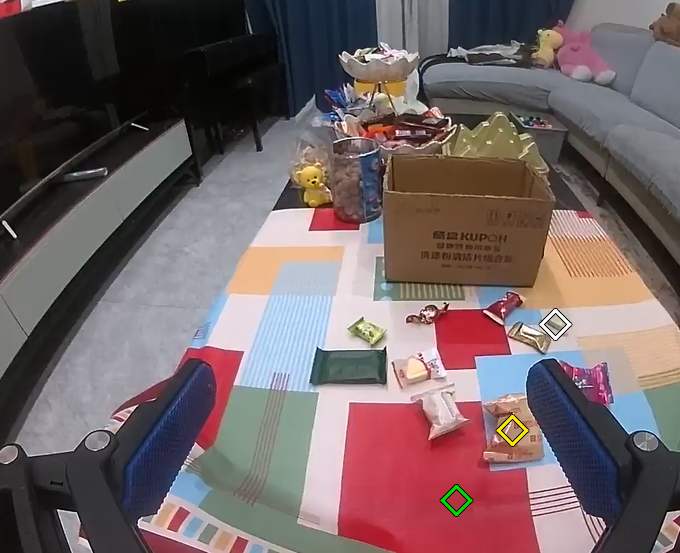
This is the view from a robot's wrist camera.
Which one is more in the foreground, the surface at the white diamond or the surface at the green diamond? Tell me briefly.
The surface at the green diamond is nearer.
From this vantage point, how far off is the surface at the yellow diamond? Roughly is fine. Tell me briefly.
Looks like 327 millimetres.
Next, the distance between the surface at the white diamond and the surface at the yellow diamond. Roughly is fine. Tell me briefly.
Just about 199 millimetres.
